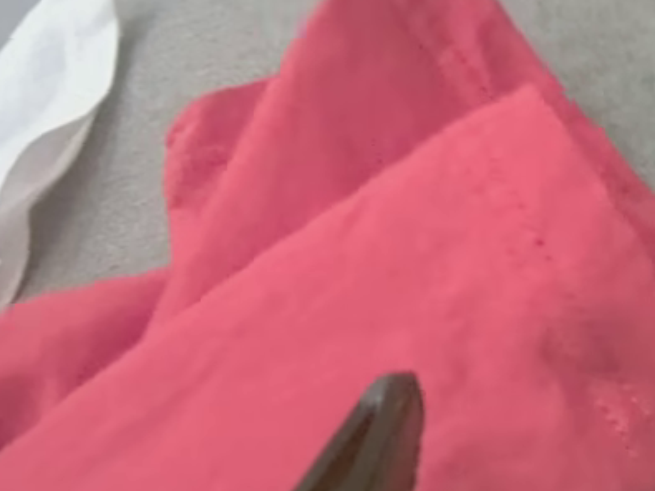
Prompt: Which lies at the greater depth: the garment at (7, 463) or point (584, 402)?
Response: the garment at (7, 463)

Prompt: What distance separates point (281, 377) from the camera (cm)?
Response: about 13.1 centimetres

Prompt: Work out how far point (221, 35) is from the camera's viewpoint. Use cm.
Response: about 26.3 centimetres

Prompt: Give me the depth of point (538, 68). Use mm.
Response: about 154 millimetres

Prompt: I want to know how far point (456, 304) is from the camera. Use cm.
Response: about 12.1 centimetres

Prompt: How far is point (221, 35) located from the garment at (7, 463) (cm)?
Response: about 14.9 centimetres

